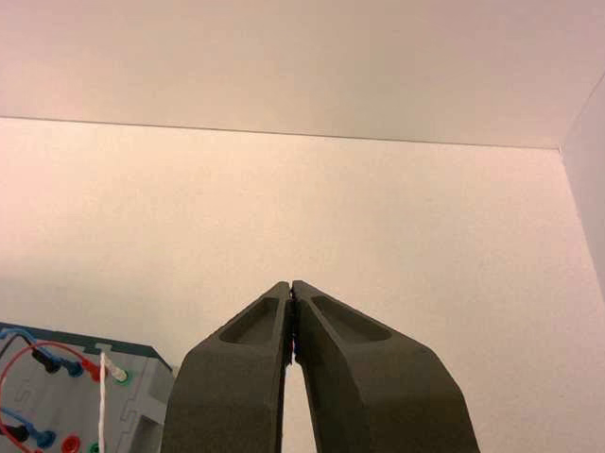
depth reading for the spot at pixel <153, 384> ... 33.5 centimeters.
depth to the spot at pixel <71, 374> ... 33.5 centimeters.
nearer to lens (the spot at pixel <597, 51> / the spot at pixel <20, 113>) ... The spot at pixel <597, 51>.
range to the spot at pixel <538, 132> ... 60.0 centimeters.
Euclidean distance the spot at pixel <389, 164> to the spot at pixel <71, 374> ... 48.0 centimeters.
